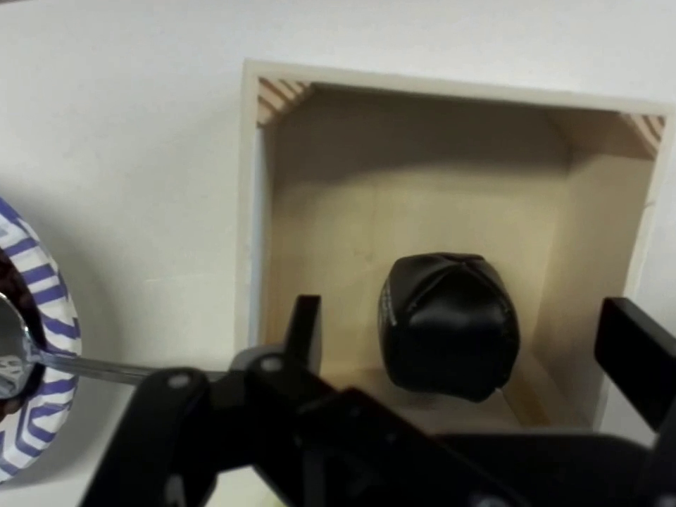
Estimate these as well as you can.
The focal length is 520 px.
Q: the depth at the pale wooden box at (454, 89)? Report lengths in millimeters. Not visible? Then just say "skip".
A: about 160 mm
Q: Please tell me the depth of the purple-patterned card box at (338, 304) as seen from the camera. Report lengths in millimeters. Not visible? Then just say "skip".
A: skip
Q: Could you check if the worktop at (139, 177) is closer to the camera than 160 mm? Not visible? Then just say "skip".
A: no
